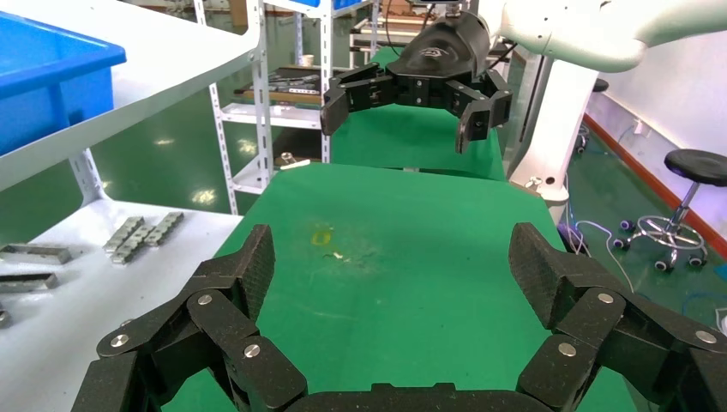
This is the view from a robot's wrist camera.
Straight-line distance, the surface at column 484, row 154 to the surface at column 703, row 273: 142 centimeters.
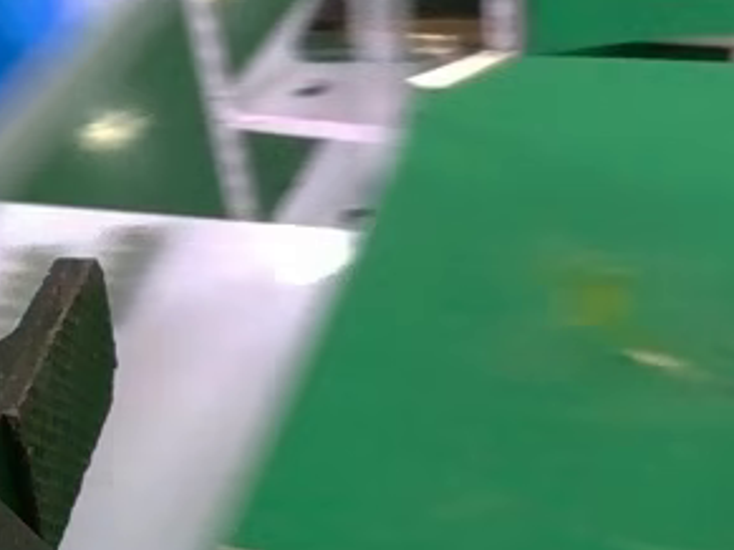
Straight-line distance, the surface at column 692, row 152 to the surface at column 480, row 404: 26 centimeters.
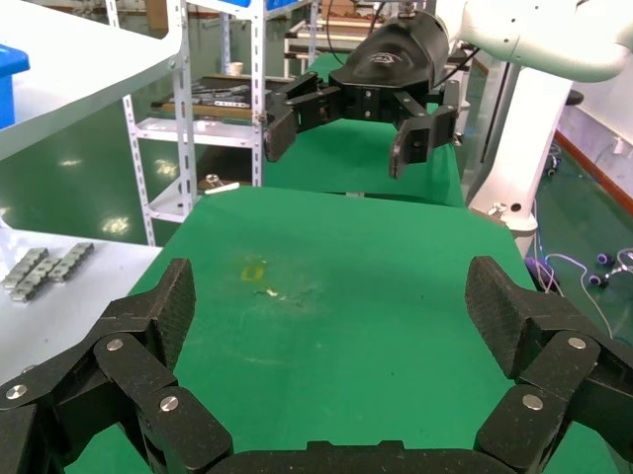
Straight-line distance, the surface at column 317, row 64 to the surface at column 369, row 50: 149 centimeters.
